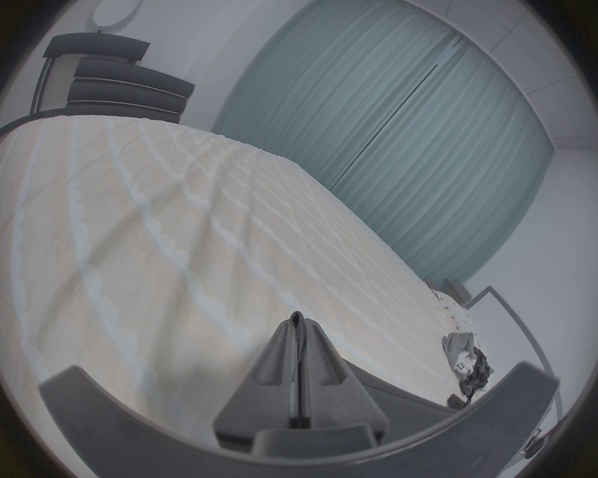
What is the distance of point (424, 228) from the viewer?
1215mm

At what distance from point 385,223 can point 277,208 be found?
127.0 cm

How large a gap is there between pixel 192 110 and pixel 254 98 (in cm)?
69.7

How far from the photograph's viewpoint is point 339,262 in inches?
13.71

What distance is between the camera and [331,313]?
216 mm

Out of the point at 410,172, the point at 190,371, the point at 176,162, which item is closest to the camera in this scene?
the point at 190,371

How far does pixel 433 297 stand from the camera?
89.7cm

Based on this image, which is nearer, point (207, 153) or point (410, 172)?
point (207, 153)

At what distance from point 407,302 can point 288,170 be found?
76.0 cm

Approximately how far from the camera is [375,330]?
246 mm

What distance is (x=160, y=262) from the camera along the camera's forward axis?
4.60 inches

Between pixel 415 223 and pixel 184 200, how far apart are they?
157.4 cm

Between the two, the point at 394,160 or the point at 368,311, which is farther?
the point at 394,160

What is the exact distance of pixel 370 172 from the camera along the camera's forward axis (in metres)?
1.24

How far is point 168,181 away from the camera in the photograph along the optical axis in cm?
19.0

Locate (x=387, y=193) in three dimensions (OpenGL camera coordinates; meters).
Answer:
(0.753, 0.388, -1.245)

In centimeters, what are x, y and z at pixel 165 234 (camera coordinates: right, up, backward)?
(-13.8, 0.5, -13.8)

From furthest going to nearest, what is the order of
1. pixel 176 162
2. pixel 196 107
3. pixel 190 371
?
pixel 196 107 → pixel 176 162 → pixel 190 371

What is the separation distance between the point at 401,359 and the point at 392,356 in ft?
0.11

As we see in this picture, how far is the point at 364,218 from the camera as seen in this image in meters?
1.38

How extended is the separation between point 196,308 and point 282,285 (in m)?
0.10

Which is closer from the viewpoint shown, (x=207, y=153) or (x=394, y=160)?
(x=207, y=153)

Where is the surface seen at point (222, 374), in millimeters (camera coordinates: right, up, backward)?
(-56, -100, -91)
